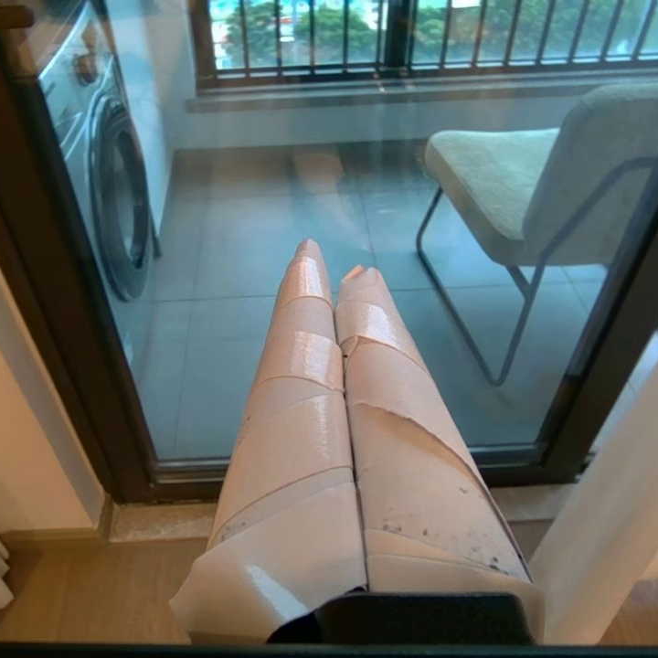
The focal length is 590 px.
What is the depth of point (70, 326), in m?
0.966
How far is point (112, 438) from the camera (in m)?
1.195
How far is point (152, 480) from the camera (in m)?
1.333
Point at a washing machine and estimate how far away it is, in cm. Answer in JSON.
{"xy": [83, 90], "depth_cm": 73.9}
